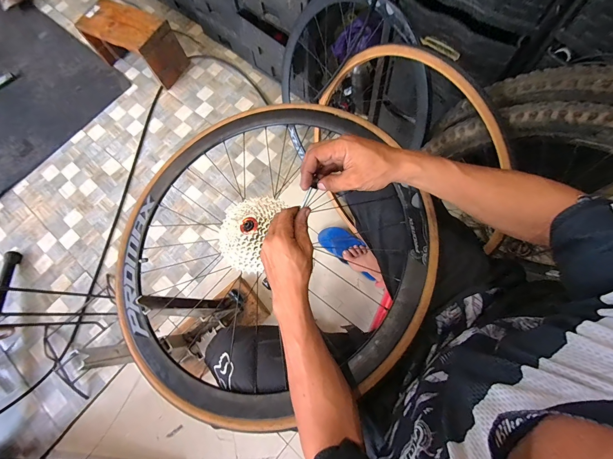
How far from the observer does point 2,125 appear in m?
1.424

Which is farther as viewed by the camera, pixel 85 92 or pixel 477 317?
pixel 85 92

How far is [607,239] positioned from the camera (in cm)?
28.7

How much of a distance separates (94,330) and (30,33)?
1.653m

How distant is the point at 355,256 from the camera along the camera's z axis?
1.097 meters

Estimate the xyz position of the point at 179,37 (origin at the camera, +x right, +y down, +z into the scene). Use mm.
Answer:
(-644, -976, 1529)

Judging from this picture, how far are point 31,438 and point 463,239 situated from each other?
1496 mm

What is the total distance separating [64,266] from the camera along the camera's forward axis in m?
1.198

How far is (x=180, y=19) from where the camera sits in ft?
5.119

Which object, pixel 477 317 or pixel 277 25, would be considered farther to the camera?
pixel 277 25

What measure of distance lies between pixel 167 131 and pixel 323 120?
0.981m

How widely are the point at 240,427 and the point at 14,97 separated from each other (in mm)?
1910

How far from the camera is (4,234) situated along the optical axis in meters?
1.267

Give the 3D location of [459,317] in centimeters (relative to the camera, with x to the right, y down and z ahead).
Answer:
(25.0, 14.3, 49.1)

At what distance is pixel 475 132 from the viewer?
653 mm

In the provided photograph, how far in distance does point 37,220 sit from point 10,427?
0.780m

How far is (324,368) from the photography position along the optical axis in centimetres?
42.0

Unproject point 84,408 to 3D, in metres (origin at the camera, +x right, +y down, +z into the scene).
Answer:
(-0.776, 0.626, 1.051)

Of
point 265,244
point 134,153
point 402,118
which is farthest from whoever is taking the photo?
point 134,153

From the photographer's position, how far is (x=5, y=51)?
156.8 cm

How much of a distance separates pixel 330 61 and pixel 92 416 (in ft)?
5.213

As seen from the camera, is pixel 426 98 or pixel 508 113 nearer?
pixel 508 113

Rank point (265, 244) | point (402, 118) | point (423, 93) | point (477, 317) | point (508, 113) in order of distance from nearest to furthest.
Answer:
point (265, 244), point (477, 317), point (508, 113), point (423, 93), point (402, 118)
